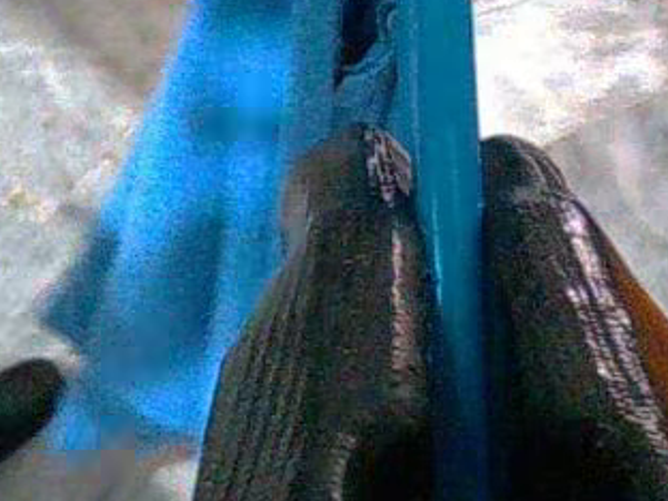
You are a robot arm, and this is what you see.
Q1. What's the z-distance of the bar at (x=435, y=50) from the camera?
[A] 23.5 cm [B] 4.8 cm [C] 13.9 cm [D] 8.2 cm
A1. [D]

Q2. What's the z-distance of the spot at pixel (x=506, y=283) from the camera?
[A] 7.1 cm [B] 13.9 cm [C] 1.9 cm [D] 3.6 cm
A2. [A]

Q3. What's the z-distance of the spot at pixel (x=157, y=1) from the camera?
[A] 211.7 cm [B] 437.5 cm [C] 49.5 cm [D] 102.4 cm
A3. [D]

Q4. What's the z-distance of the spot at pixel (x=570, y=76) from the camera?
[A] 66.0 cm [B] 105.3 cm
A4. [B]

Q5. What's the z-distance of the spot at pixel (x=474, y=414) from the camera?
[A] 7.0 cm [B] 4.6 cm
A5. [A]

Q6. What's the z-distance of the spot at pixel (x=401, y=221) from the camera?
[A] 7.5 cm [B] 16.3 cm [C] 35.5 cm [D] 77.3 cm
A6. [A]

